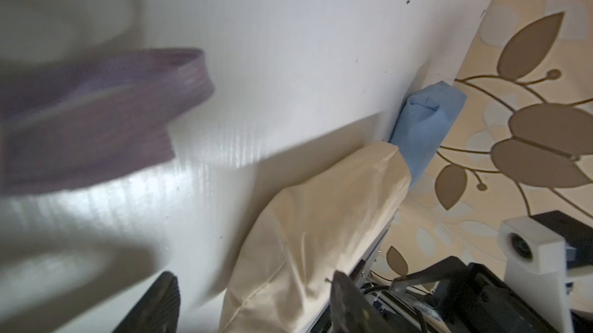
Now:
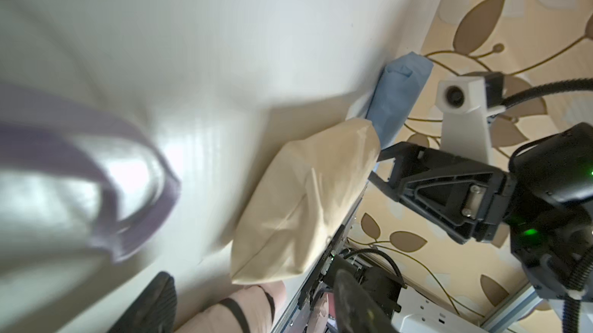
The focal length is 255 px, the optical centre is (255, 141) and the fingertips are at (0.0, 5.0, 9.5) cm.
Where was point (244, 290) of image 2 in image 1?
out of view
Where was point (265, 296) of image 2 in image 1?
out of view
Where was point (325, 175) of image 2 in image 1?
[315, 236]
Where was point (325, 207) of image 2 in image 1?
[309, 277]
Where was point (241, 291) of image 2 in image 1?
out of view
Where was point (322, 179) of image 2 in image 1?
[307, 246]
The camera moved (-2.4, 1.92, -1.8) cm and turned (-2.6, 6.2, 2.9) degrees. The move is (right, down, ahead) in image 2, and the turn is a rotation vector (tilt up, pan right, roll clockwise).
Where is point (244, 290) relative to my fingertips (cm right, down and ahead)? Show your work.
Same point in image 1: out of view, so can't triangulate
Depth by eye: about 16.1 cm
Right of the camera: about -0.7 cm
Down from the camera: about 8.9 cm
From the fingertips = (right, down, depth) - fingertips = (-0.7, 8.9, 16.1) - (0.0, 5.0, 9.5) = (-0.7, 3.9, 6.6) cm
Between the fingers? no
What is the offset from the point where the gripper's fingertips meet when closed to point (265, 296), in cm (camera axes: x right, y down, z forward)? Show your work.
Same point in image 1: out of view, so can't triangulate
Depth by eye: about 16.5 cm
Right of the camera: about 0.7 cm
Down from the camera: about 9.4 cm
From the fingertips = (right, down, depth) - fingertips = (0.7, 9.4, 16.5) - (0.0, 5.0, 9.5) = (0.7, 4.4, 7.0) cm
Between the fingers? no
